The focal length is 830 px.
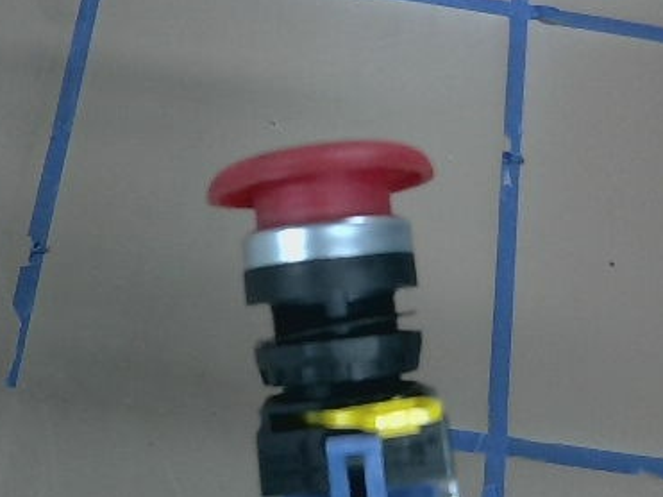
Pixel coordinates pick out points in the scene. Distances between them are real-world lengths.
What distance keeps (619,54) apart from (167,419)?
12.71 inches

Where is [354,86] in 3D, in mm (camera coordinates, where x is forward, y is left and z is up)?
(459, -13, 89)

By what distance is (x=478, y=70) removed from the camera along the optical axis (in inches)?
18.55

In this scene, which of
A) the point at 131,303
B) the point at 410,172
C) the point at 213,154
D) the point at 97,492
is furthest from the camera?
the point at 213,154

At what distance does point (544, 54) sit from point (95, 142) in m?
0.254

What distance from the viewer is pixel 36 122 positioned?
0.432 meters

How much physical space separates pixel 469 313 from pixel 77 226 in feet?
0.671

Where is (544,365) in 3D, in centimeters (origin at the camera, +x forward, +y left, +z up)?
(42.3, -10.7, -5.9)

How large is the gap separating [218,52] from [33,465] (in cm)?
23.6

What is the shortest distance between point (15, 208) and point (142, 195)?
6.4 centimetres

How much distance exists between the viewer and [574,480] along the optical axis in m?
0.406

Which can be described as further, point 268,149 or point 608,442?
point 268,149

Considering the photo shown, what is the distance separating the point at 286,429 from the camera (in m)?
0.125

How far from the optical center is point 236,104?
0.448m

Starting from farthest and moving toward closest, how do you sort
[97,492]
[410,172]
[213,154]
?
[213,154] → [97,492] → [410,172]

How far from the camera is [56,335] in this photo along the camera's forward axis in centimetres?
39.9

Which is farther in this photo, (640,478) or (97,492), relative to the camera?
(640,478)

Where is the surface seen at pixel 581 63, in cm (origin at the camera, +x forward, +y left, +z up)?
(48.0, -14.1, 10.4)

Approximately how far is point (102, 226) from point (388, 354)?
318mm

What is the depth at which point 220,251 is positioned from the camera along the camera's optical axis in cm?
42.2

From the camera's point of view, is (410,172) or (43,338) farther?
(43,338)

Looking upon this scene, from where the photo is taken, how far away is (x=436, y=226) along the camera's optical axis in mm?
440

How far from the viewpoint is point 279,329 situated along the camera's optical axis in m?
0.130
